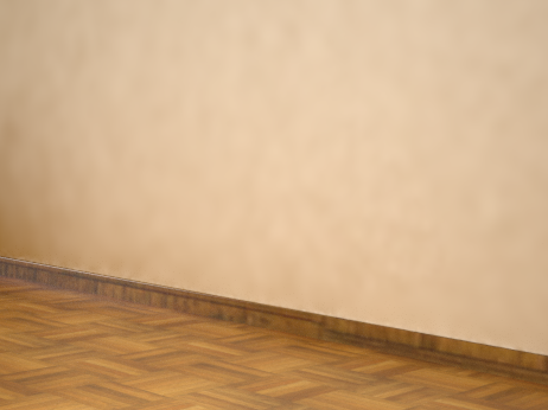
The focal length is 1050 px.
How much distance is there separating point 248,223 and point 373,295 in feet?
2.17

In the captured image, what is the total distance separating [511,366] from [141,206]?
73.8 inches

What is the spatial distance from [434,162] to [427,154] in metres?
0.04

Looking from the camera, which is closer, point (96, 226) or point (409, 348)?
point (409, 348)

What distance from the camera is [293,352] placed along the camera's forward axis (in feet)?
13.0

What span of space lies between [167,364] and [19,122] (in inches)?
88.8

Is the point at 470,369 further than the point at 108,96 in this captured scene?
No

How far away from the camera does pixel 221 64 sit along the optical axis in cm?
455

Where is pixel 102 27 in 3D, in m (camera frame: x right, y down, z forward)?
(-0.83, -0.86, 5.01)

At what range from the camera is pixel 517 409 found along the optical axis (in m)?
3.33

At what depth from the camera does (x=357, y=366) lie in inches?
149

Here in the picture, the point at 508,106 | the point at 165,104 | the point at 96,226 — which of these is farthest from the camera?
the point at 96,226

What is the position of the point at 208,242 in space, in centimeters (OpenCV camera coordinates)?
(-29, 16, 462)

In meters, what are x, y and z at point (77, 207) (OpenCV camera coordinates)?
(-0.97, 0.02, 5.14)

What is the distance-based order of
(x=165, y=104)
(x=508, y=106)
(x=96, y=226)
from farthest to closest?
(x=96, y=226)
(x=165, y=104)
(x=508, y=106)

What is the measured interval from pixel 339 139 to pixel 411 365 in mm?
911

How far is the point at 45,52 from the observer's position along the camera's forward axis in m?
5.28

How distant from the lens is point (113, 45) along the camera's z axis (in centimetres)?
496

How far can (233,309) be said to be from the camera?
453cm

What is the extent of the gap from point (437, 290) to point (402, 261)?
17 centimetres

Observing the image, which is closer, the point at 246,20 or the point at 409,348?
the point at 409,348

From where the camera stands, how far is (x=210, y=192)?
4.60 meters

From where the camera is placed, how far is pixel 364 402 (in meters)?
3.29
